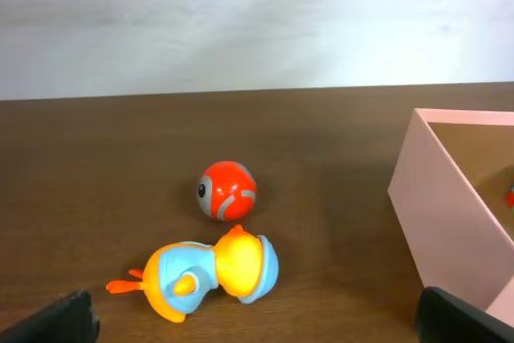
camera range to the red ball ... 12.2in
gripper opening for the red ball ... 2.2in
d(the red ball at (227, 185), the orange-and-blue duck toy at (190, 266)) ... 3.8in
